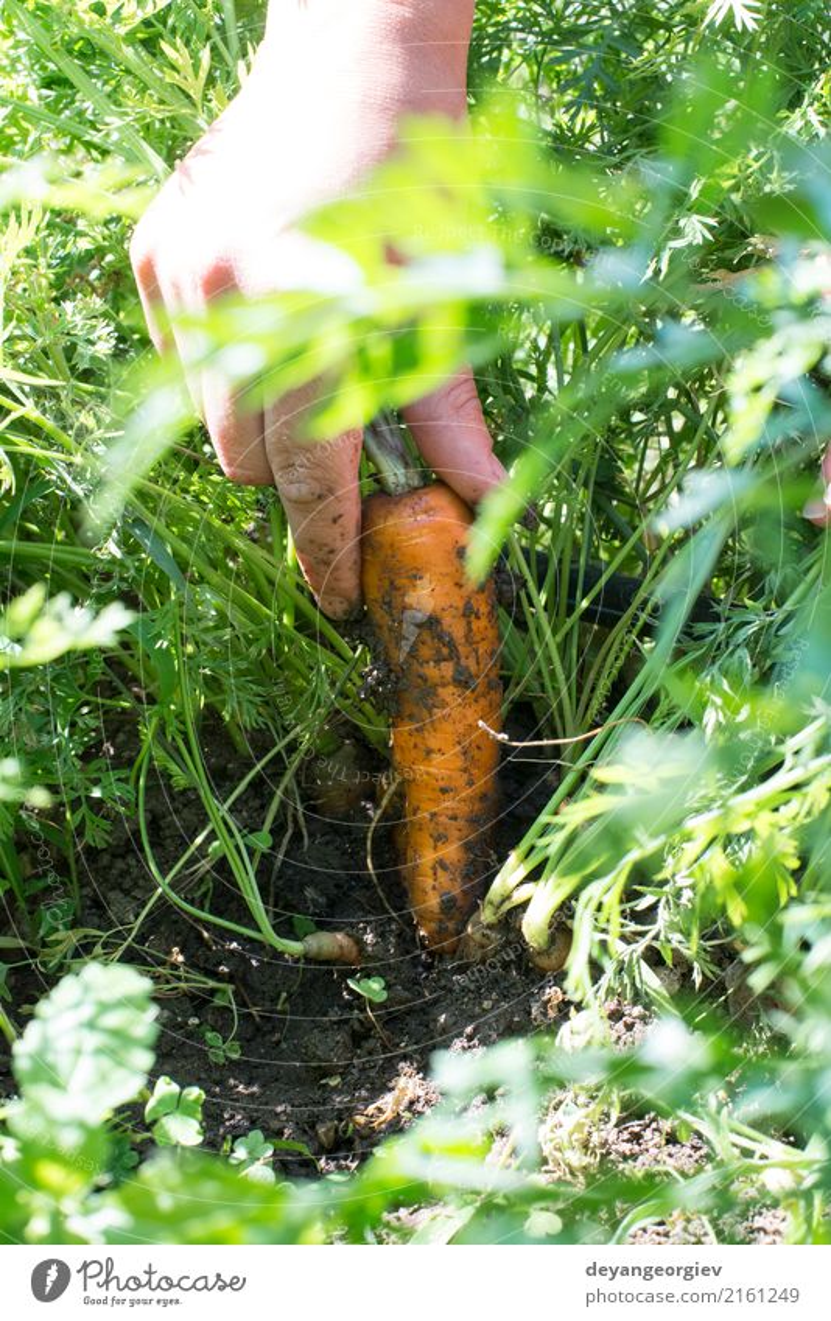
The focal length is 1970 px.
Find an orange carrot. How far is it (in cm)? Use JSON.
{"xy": [438, 697], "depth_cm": 63.4}
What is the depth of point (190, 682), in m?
0.63
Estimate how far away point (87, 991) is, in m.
0.47
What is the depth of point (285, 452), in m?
0.57
